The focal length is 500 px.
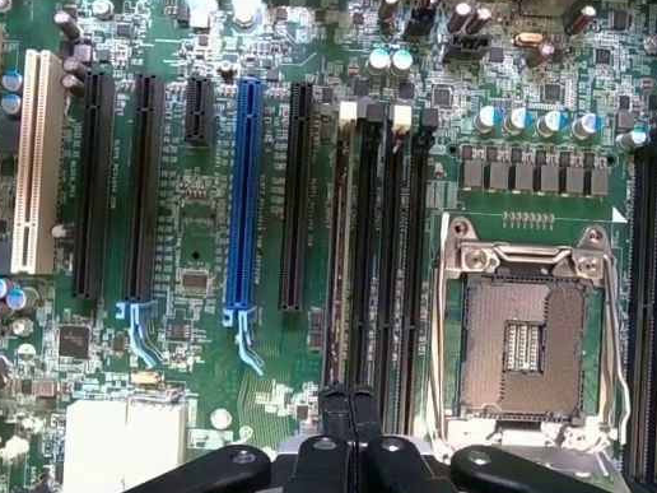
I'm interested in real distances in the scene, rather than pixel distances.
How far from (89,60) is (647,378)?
0.263 metres

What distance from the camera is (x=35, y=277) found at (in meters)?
0.197

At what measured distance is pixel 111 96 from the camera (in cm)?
20.0

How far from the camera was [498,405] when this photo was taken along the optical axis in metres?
0.202

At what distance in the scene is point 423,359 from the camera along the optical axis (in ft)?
0.664

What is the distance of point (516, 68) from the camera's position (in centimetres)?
21.3

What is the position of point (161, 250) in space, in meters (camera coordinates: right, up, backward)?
(-0.068, -0.002, -0.202)

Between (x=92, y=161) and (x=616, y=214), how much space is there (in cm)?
21.5

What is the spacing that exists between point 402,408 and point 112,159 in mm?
155

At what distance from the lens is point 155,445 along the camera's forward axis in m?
0.189

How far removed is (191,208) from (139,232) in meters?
0.023

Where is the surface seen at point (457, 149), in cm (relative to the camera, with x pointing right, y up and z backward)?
(5.3, 4.0, -21.0)

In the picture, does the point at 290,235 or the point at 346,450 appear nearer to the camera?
the point at 346,450

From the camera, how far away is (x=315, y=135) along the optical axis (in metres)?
0.207

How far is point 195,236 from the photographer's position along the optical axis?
0.665ft

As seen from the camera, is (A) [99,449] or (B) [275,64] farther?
(B) [275,64]

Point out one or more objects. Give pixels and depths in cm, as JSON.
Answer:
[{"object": "empty processor socket", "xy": [525, 336], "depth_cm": 20.5}]
